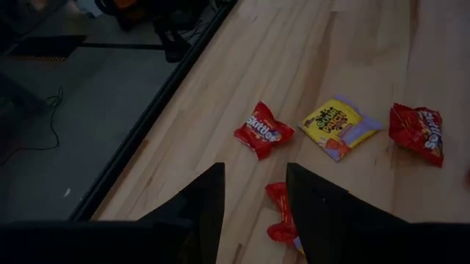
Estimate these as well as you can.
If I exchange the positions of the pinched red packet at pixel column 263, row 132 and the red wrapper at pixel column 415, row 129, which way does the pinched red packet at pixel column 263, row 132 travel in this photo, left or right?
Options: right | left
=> right
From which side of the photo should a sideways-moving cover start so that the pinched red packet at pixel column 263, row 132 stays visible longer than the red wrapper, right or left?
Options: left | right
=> right
